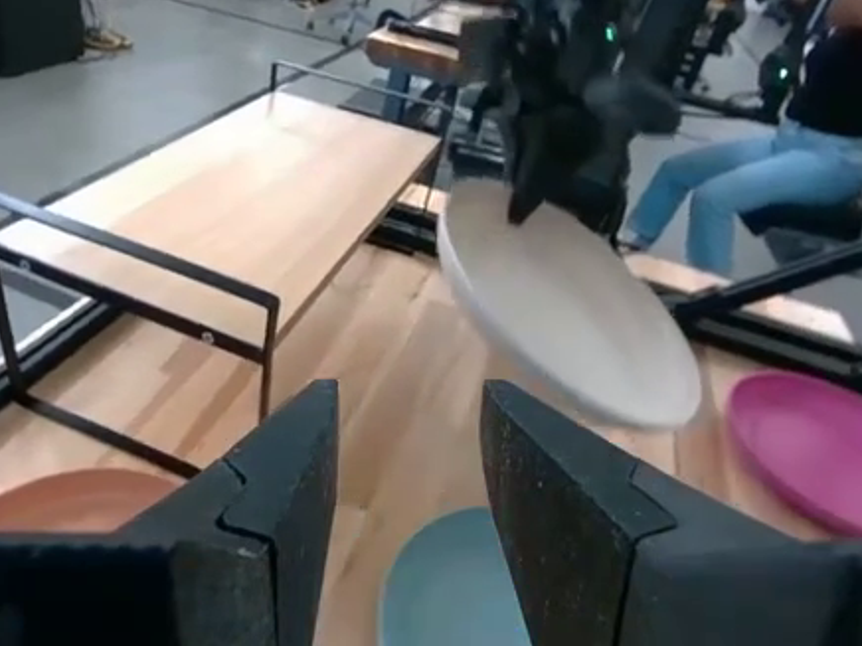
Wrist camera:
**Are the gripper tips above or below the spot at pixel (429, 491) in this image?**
above

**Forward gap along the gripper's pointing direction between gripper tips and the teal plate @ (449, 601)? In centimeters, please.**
21.7 cm

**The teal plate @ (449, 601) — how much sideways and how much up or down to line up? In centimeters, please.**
4.6 cm right, then 26.3 cm down

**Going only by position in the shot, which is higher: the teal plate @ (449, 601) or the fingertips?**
the fingertips

